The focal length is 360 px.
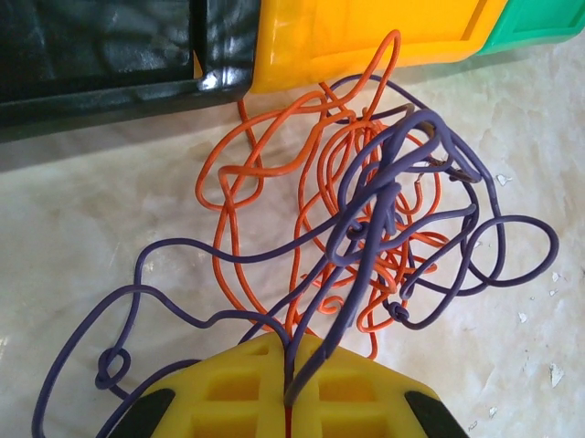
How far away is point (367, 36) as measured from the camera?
4.34 inches

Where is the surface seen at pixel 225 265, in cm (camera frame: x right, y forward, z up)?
(-2.0, 11.6, -1.4)

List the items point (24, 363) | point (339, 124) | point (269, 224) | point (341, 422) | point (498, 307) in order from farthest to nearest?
point (498, 307)
point (339, 124)
point (269, 224)
point (24, 363)
point (341, 422)

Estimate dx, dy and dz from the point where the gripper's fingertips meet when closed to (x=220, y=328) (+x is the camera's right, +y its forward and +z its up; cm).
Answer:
(-2.1, 1.8, 0.1)

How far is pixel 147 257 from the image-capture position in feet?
0.34

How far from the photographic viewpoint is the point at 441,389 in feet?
0.51

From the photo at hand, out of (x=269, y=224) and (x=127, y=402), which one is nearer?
(x=127, y=402)

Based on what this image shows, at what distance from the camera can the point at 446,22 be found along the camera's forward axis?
132 mm

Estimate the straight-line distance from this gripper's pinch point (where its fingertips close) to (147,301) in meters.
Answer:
0.04

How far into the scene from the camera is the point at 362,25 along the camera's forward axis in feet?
0.35

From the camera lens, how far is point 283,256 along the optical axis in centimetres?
12.7

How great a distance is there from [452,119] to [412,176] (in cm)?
5.1

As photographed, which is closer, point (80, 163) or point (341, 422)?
point (341, 422)

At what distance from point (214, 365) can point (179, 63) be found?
0.07m

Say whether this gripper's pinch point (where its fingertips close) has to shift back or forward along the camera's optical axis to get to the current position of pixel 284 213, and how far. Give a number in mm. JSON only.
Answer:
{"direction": "forward", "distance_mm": 36}

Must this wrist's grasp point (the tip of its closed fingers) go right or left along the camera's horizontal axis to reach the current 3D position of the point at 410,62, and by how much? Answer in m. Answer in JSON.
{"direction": "right", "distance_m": 0.046}

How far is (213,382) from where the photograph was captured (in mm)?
70

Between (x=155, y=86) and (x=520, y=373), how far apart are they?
215 mm

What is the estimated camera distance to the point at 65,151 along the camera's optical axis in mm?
98

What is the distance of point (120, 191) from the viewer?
0.10 meters

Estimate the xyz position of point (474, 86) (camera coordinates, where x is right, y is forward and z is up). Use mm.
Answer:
(110, 208, 80)

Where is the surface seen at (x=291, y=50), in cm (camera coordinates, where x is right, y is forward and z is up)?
(0.1, 9.3, 4.4)

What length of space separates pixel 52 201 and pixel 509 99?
0.832 ft

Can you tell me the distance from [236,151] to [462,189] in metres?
0.12

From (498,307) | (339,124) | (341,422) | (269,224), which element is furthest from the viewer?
(498,307)
